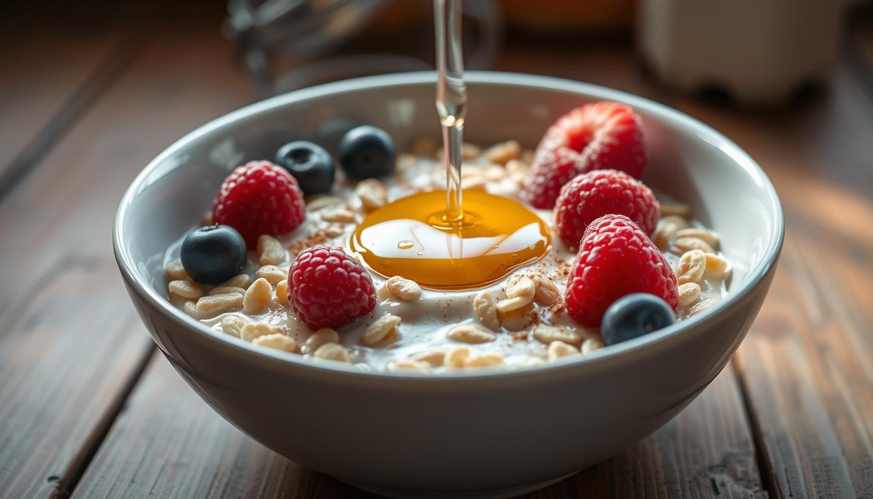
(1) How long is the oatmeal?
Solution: I'd guess 117 mm.
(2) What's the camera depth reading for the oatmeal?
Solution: Roughly 284 mm from the viewpoint.
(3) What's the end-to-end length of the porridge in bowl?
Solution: I'd guess 120 mm.
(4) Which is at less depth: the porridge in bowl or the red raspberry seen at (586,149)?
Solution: That's the porridge in bowl.
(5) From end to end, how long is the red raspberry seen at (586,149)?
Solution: 31 mm or so.
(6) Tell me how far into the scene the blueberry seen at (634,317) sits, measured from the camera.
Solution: The blueberry seen at (634,317) sits about 261 mm away.
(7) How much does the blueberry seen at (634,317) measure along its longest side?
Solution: Looks like 14 mm.
